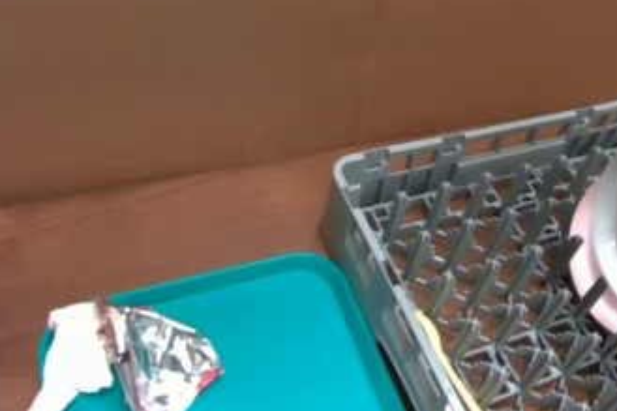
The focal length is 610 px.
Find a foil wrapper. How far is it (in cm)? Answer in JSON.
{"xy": [164, 361], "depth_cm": 54.4}
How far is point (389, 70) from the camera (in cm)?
71.8
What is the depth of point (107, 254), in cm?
64.9
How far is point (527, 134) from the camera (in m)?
0.751
